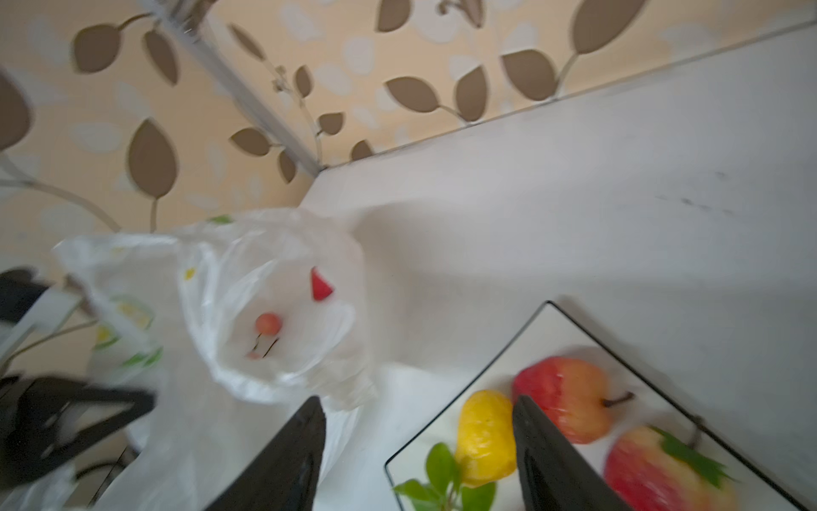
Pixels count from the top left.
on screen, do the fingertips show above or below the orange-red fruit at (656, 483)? The fingertips appear above the orange-red fruit at (656, 483) in the camera image.
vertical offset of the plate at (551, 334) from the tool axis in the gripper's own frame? The gripper should go 93 mm down.
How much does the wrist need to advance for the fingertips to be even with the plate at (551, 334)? 135 mm more.
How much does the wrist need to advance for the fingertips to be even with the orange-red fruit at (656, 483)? 22 mm more.
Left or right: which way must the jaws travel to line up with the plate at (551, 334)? For the plate at (551, 334), it's right.
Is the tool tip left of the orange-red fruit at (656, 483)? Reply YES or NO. YES.
